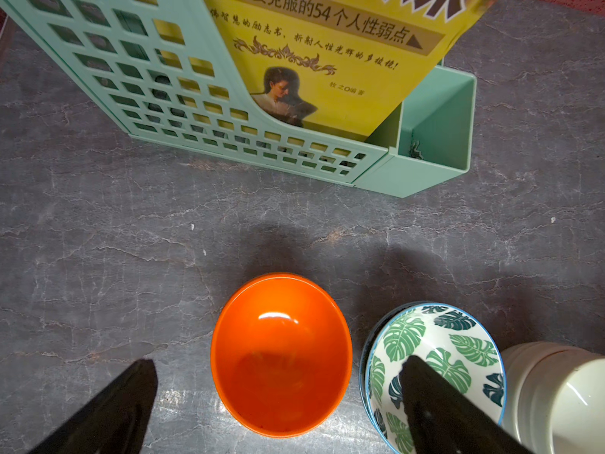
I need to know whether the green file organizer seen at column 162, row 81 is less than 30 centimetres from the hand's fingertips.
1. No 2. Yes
2
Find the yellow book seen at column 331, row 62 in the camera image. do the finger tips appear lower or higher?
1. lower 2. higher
1
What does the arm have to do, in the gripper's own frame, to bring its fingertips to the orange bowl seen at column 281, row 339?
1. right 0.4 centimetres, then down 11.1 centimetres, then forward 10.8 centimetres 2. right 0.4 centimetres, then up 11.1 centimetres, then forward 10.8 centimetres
1
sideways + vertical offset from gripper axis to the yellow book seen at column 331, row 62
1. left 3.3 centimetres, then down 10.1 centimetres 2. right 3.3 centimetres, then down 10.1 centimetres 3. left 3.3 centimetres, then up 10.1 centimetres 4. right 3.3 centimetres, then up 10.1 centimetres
4
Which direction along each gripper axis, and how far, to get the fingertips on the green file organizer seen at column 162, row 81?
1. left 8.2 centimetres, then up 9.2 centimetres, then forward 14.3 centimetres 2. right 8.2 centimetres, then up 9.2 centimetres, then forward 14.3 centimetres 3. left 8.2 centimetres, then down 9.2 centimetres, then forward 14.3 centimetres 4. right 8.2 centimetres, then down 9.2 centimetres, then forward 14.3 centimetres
1
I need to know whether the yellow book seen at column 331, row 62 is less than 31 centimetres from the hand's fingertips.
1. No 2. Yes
2
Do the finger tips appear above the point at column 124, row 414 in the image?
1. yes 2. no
1
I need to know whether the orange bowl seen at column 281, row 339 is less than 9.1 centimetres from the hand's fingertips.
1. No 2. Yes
1
